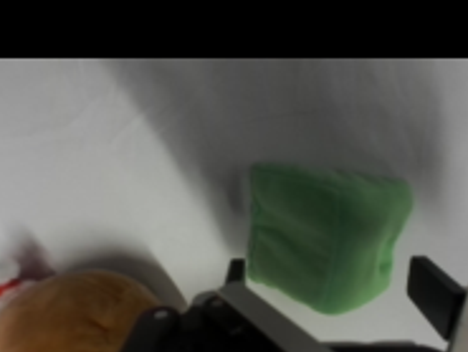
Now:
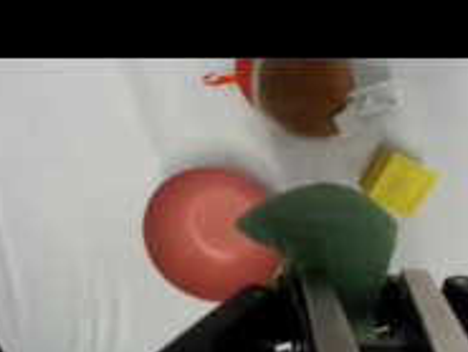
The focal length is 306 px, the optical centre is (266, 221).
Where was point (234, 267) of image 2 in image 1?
out of view
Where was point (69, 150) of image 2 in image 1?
out of view
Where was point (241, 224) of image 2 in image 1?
moved
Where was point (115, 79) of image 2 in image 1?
out of view
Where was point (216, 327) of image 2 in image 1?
on the gripper
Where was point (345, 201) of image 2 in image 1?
moved
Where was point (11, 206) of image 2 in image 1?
out of view
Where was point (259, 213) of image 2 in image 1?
moved
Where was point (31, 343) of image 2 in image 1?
out of view
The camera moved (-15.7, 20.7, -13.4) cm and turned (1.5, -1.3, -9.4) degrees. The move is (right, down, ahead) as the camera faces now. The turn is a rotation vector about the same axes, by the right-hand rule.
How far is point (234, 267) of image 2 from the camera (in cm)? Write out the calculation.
Match in image 1: out of view, so can't triangulate
Depth by eye ≈ 42.5 cm
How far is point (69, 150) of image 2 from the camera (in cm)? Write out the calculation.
Match in image 1: out of view, so can't triangulate
Depth by eye ≈ 40.6 cm
